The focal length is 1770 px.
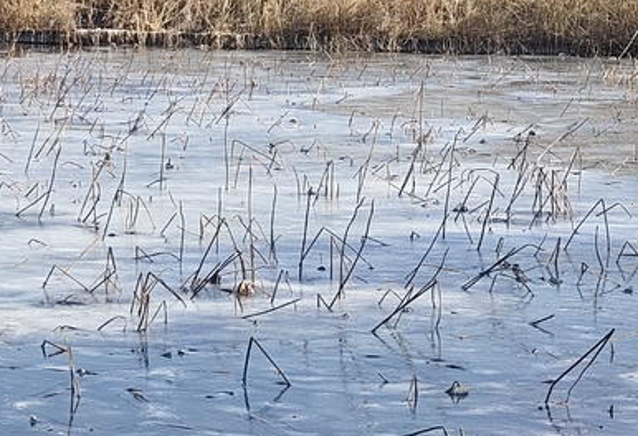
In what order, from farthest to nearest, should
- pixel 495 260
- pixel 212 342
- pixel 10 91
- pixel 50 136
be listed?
pixel 10 91 > pixel 50 136 > pixel 495 260 > pixel 212 342

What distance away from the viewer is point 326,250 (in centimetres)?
685

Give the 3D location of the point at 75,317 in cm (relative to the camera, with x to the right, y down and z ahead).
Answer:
(-77, 31, 561)

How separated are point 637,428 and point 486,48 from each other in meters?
13.8

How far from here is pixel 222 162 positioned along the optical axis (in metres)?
9.36

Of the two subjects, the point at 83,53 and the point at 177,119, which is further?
the point at 83,53

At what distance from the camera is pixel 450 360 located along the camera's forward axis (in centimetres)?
513

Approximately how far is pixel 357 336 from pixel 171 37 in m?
13.1

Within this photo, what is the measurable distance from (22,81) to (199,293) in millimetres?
7953

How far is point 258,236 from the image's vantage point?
704cm

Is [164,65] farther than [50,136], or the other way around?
[164,65]

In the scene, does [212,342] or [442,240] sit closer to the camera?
[212,342]

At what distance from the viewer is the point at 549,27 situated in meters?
17.8

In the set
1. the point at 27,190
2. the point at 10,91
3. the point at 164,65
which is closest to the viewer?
the point at 27,190

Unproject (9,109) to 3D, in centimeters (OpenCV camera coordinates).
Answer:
(-208, -73, 1189)

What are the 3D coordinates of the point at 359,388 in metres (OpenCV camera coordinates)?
(0.11, 0.46, 4.83)

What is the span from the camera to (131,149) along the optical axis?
9.87 meters

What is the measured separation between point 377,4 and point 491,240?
37.1ft

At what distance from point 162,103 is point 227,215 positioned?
4884mm

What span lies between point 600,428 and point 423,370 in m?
0.71

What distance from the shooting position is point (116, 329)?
215 inches

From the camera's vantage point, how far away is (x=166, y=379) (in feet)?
16.1

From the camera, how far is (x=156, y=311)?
570cm
